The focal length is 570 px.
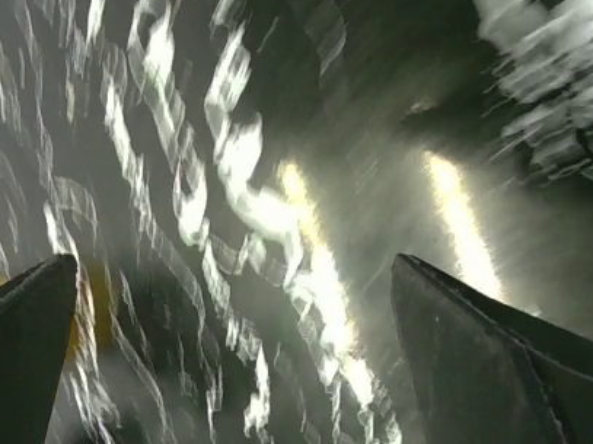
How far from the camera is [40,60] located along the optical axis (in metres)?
0.297

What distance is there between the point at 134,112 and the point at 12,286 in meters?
0.165

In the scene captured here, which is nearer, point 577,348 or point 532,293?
point 577,348

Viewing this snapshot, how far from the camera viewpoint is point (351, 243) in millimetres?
217

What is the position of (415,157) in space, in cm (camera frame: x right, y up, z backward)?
(3.9, 2.1, -19.1)

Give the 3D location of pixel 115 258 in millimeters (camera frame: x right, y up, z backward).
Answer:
(-101, -20, -311)

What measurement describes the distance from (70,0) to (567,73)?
0.225 m

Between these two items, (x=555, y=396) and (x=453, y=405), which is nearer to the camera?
(x=555, y=396)

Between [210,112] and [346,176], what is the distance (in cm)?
6.7

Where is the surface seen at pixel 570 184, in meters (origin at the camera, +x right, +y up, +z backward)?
(0.076, 0.011, -0.167)

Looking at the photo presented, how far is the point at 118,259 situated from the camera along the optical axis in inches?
12.17

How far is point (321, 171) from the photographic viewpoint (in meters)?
0.214

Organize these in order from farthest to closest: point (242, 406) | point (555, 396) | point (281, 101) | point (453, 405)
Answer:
point (242, 406) → point (281, 101) → point (453, 405) → point (555, 396)

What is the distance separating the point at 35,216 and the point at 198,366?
0.150 m

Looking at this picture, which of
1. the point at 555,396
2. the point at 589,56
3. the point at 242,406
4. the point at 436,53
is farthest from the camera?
the point at 242,406

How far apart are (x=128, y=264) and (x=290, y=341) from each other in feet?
0.352

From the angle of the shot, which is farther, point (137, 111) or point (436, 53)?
point (137, 111)

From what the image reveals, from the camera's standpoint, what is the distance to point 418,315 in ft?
0.430

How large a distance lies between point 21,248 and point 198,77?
21.8 centimetres

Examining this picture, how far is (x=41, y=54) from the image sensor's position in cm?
29.4

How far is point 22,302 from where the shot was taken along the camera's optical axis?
109 millimetres

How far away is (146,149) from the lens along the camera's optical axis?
26.8cm

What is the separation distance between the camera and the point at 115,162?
28.5 centimetres
